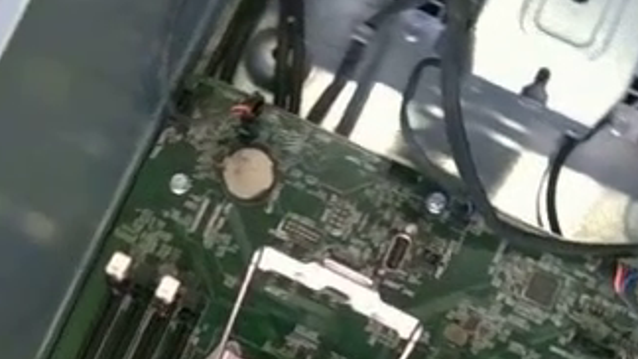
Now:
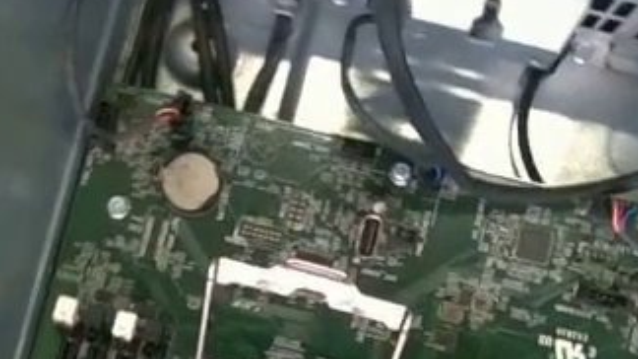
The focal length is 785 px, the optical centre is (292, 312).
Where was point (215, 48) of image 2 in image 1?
[292, 58]
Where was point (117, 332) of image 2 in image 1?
[160, 293]
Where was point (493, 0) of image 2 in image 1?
[544, 73]
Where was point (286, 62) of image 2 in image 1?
[353, 83]
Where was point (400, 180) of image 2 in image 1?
[434, 208]
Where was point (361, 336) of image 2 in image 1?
[373, 339]
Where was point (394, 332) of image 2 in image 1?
[403, 341]
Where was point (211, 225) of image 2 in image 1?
[259, 216]
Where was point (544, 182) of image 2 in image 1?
[562, 235]
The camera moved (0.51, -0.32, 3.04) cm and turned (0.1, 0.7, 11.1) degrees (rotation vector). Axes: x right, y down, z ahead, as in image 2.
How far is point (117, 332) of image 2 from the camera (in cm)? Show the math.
Same point in image 1: (160, 293)
Lens distortion: small
With the camera's turn undone = (160, 293) rotated by (-0.1, -0.7, -11.1) degrees = (149, 321)
Shift in x = 149 - 117 = 32 px
Pixels from centre = 149 - 292 = -143 px
Depth = (focal length × move right - pixels from centre × move ahead) / shift = (785 × 0.51 - (-143) × 3.04) / 32 = (400.35 - (-434.72)) / 32 = 835.07 / 32 = 26.1 cm
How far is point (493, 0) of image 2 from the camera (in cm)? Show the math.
Same point in image 1: (544, 73)
Lens distortion: small
With the camera's turn undone = (544, 73) rotated by (-0.1, -0.7, -11.1) degrees = (483, 32)
Shift in y = 32 - 0 = 32 px
Pixels from centre = 32 - 312 = -280 px
Depth = (focal length × move down - pixels from centre × move ahead) / shift = (785 × (-0.32) - (-280) × 3.04) / 32 = (-251.2 - (-851.2)) / 32 = 600 / 32 = 18.8 cm
